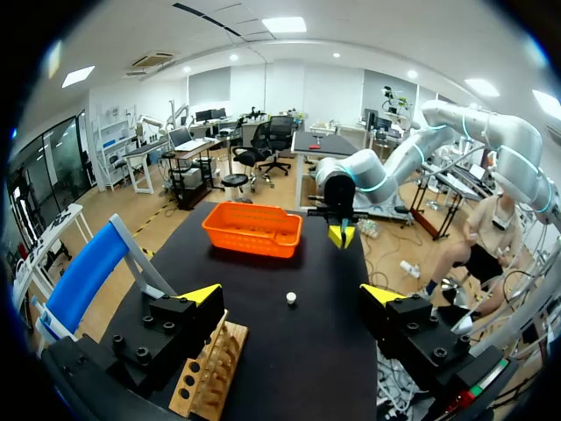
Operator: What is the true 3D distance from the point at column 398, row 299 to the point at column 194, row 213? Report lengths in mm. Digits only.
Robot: 790
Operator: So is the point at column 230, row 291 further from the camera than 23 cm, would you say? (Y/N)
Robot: Y
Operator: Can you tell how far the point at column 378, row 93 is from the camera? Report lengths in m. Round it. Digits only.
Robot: 3.76
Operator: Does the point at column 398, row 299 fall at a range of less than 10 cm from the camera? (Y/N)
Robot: Y
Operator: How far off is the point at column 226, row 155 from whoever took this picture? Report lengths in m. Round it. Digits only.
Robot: 3.86
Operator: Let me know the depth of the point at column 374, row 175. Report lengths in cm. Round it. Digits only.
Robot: 48
